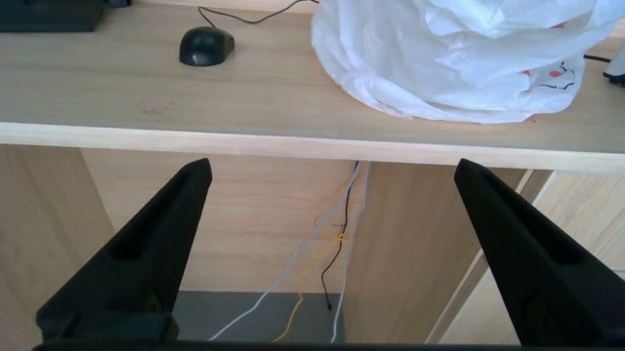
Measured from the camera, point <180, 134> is 0.22 m away.
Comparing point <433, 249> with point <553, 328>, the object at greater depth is point <433, 249>.
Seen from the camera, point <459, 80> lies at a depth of 0.22 m.
